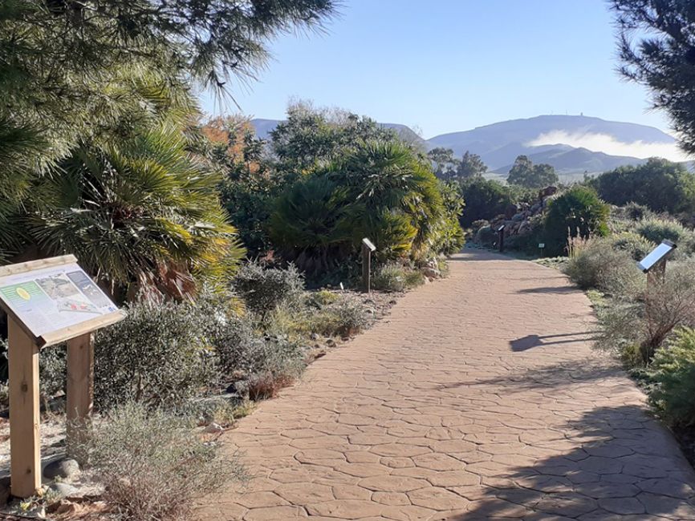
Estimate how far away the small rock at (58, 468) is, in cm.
460.9
